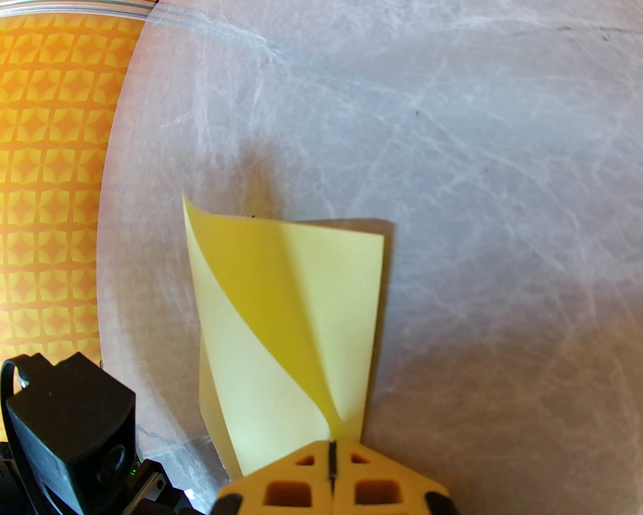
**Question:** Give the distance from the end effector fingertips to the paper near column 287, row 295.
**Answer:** 46 millimeters

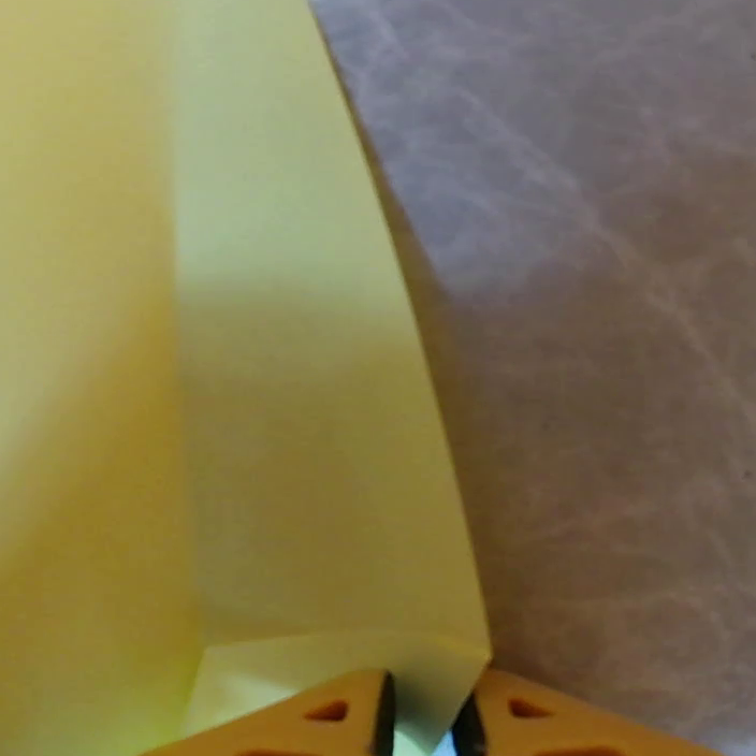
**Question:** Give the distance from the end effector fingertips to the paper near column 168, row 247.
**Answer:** 67 millimeters

